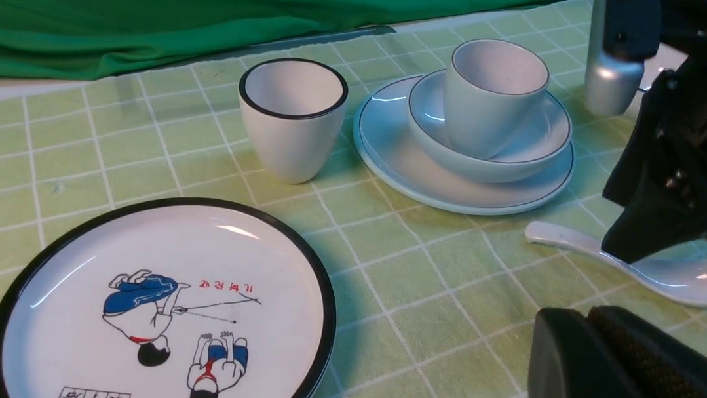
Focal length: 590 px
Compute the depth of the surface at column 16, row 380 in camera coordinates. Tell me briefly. Somewhere near 12.2in.
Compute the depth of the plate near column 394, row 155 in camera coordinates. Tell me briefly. Somewhere near 18.7in.
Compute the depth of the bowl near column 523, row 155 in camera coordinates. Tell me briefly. Somewhere near 18.0in.
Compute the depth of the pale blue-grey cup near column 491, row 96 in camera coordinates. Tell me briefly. Somewhere near 16.0in.
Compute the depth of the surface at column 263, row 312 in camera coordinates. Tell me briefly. Somewhere near 14.2in.
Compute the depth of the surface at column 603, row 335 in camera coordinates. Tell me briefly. Somewhere near 4.1in.
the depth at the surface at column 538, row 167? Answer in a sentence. The depth is 17.0in.
